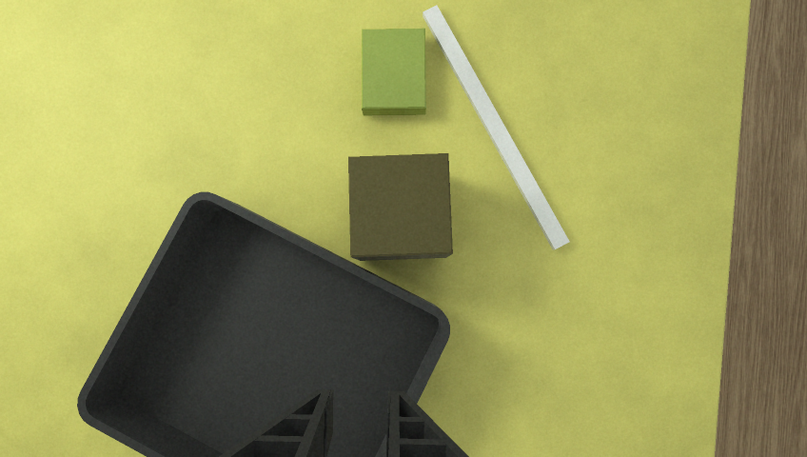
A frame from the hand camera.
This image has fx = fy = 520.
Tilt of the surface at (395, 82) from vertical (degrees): 90°
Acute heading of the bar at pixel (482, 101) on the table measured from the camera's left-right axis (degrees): 62°
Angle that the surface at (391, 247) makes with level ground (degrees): 0°
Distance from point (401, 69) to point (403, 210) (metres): 0.108 m
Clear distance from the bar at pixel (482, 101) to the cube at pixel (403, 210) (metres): 0.040 m
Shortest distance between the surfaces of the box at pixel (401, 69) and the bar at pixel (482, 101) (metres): 0.006 m
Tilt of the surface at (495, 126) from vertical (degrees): 90°
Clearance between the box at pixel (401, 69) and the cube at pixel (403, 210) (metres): 0.041 m
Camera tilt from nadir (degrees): 6°
